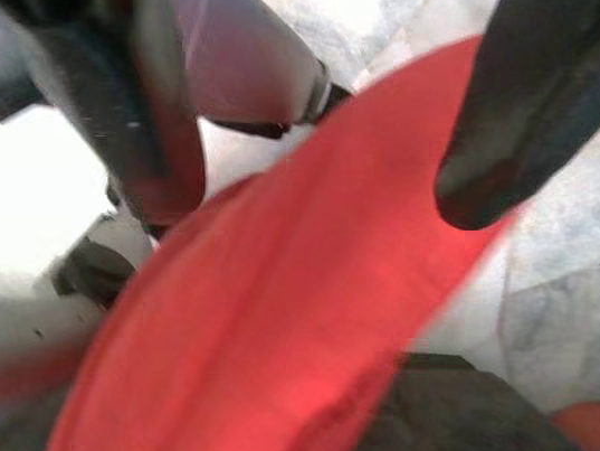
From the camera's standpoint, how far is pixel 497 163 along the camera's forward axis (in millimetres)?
75

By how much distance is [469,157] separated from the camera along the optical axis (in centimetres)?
8.1

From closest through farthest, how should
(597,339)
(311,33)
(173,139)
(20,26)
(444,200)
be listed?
(20,26) < (173,139) < (444,200) < (311,33) < (597,339)

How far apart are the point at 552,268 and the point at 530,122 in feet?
2.56

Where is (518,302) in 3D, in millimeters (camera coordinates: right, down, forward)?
(373, 132, 759)

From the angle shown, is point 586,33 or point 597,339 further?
point 597,339

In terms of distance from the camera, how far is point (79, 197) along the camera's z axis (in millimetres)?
746

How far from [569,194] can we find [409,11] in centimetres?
38.0

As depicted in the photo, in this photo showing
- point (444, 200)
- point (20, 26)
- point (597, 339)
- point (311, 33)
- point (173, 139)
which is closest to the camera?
point (20, 26)

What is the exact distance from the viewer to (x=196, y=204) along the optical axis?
92mm

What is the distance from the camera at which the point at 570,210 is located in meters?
0.71

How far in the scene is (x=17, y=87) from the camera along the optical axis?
0.16 meters

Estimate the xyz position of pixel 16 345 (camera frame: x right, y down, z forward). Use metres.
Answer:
(-0.177, 0.075, 0.270)

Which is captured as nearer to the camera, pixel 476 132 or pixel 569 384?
pixel 476 132

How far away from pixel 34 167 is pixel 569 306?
0.94 m

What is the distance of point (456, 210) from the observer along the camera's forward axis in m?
0.09

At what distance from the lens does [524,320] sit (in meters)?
0.77

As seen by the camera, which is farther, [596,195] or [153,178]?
[596,195]

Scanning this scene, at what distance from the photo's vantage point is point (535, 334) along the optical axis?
2.544 ft

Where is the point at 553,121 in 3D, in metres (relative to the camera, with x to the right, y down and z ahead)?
(0.036, -0.015, 0.062)

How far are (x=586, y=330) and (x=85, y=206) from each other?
891 millimetres

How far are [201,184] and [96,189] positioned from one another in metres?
0.73

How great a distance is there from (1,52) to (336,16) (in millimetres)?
582
